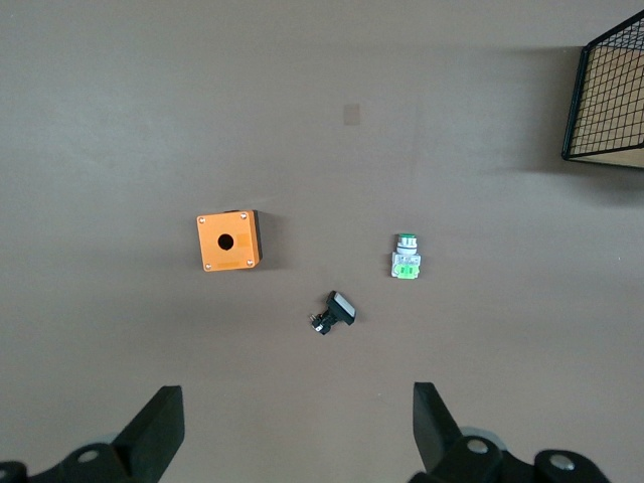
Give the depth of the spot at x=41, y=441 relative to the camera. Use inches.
25 in
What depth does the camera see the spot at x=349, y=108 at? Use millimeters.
561 mm
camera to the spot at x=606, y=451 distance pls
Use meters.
0.63 m
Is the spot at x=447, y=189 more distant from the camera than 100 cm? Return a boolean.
false
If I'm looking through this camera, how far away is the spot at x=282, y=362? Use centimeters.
62 cm
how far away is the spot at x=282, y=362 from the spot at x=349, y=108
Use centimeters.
40 cm
